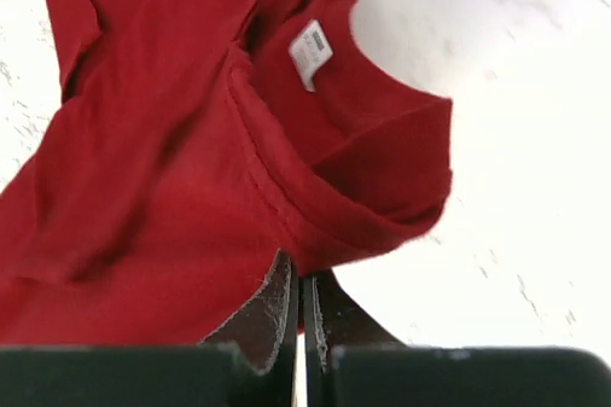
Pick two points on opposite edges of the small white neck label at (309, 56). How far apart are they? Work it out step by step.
True span ≈ 2.3 cm
Endpoints: (294, 64), (329, 47)
Span in the image = √((329 - 294)² + (64 - 47)²) = 39 px
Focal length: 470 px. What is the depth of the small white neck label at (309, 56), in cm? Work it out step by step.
Distance from the camera = focal length · true span / span in the image = 470 · 2.3 / 39 = 27.7 cm
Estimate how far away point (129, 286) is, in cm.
34.0
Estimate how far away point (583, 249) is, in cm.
27.0
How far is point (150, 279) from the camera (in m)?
0.33
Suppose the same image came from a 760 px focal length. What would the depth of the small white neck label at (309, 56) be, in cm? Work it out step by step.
Distance from the camera = focal length · true span / span in the image = 760 · 2.3 / 39 = 44.8 cm
